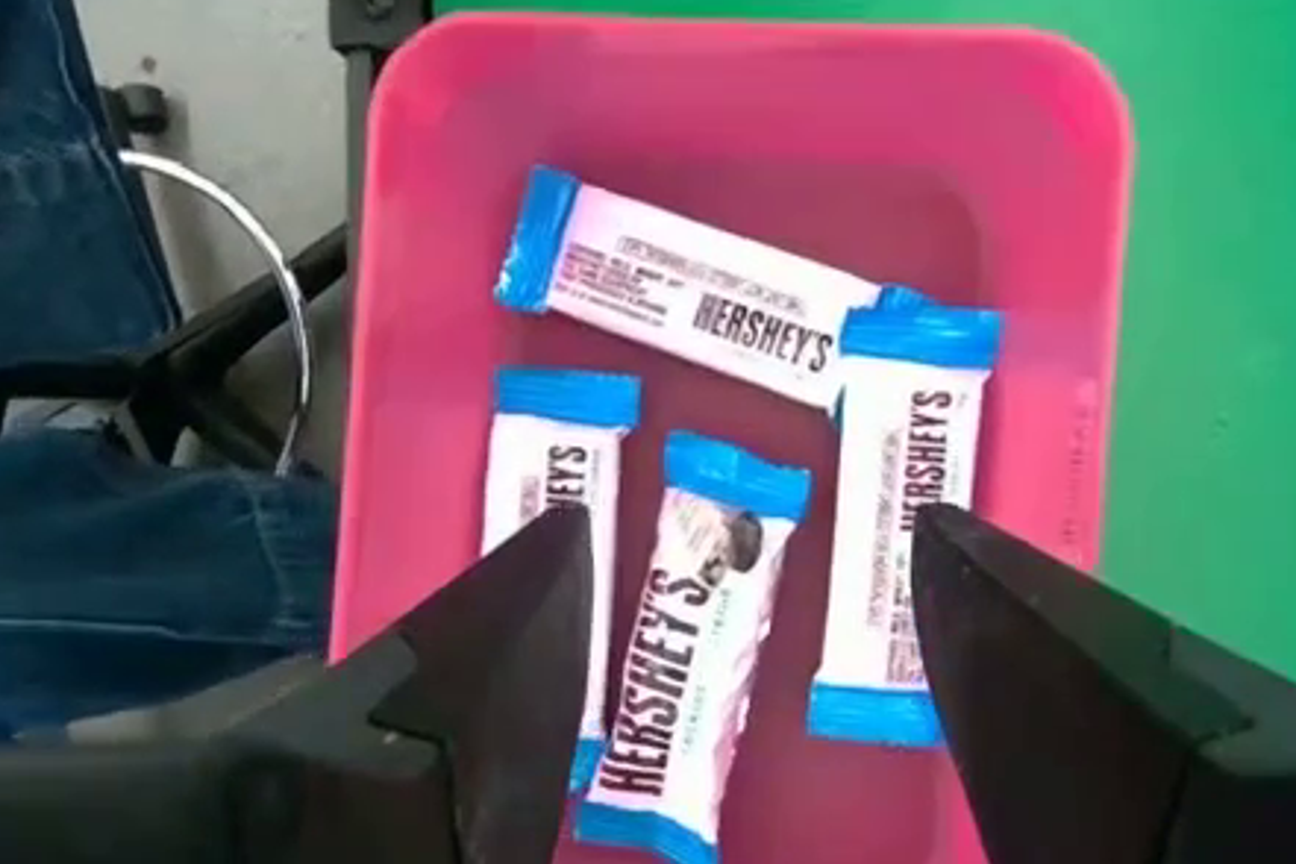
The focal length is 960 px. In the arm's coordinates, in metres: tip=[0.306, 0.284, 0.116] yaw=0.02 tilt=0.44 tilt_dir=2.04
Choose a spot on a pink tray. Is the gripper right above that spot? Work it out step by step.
Pink tray: at (906, 151)
Where the gripper would land: (815, 483)
Offset right in the image ≈ 0.020 m
Offset up in the image ≈ 0.071 m
Image right, in the arm's axes = (cos(yaw), sin(yaw)) = (cos(0.02), sin(0.02)) = (1.000, 0.020)
Image up, in the arm's axes = (-sin(yaw), cos(yaw)) = (-0.020, 1.000)
Move = offset right × image right + offset up × image up = 0.020 × (1.000, 0.020) + 0.071 × (-0.020, 1.000) = (0.019, 0.071) m
Goal = tip + move = (0.306, 0.284) + (0.019, 0.071) = (0.325, 0.355) m
Distance to move = √(0.019² + 0.071²) = 0.073 m
Lined up (within 0.02 m)? 0.073 ≥ 0.02, so no
